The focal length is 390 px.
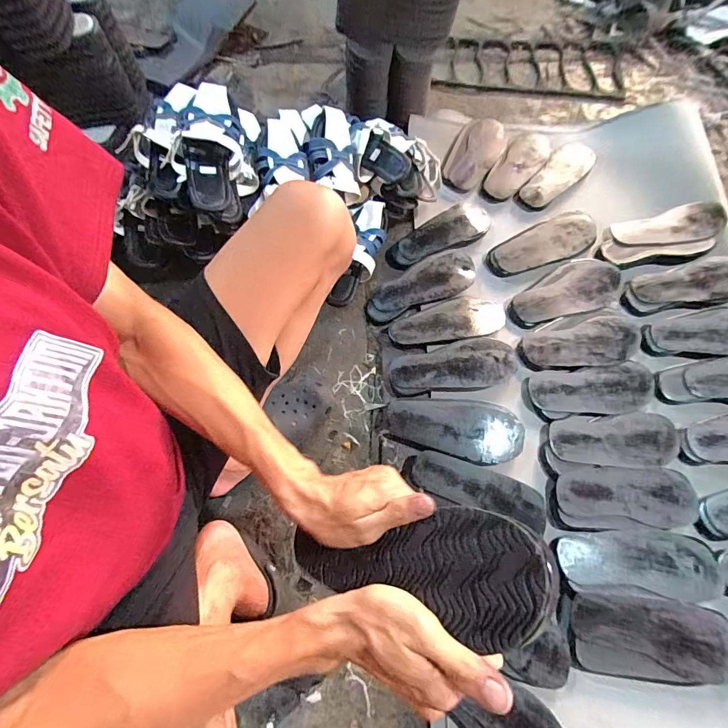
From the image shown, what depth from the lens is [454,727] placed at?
575mm

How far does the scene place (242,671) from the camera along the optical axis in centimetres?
29.7

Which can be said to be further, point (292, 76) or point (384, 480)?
point (292, 76)

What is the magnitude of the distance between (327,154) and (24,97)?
56.9 cm

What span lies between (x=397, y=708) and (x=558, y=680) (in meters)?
0.240

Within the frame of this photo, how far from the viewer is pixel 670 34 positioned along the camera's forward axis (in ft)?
3.617

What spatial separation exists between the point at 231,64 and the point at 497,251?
0.935 m

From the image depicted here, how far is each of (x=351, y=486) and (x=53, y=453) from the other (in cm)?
23.0

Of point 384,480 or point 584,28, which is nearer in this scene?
point 384,480

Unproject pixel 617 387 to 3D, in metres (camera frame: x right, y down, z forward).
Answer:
(0.478, 0.044, 0.743)

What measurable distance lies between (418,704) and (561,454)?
0.505 m

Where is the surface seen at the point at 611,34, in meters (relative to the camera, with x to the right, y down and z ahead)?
(0.719, -0.959, 1.144)

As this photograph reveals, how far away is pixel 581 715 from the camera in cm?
58.3

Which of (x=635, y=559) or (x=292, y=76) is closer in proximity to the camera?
(x=635, y=559)

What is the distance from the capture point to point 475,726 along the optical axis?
0.555 metres

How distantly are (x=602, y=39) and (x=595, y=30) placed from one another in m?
0.036

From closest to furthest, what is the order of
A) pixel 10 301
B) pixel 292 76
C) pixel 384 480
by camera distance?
pixel 10 301, pixel 384 480, pixel 292 76

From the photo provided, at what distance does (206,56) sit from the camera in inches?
44.75

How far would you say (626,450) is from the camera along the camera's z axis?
696 millimetres

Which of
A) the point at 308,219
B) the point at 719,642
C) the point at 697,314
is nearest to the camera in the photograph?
the point at 308,219

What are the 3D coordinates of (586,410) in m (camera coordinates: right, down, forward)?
(0.405, 0.084, 0.716)

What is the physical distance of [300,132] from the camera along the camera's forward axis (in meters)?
0.775

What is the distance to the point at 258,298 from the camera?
0.474 meters
